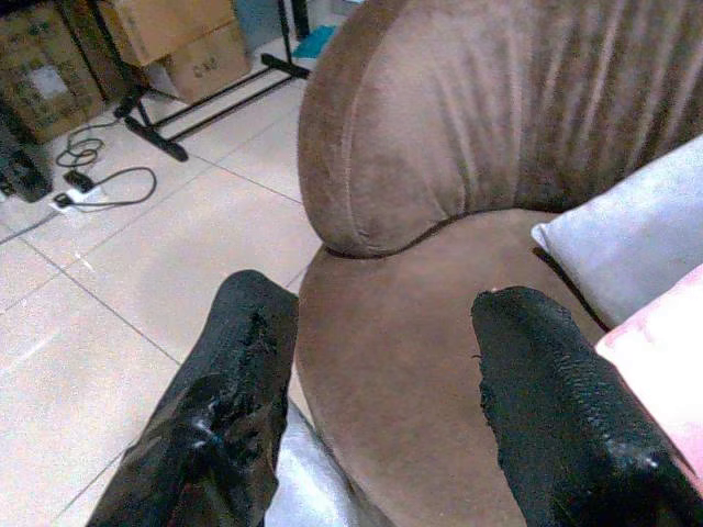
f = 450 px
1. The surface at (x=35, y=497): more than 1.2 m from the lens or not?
no
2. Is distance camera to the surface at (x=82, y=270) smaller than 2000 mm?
yes
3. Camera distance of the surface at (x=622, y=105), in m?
approx. 0.555 m
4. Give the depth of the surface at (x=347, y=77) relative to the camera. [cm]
approx. 51.2 cm
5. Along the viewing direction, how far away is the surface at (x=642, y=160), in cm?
approx. 57.2 cm
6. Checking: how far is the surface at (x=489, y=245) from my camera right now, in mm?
approx. 626 mm
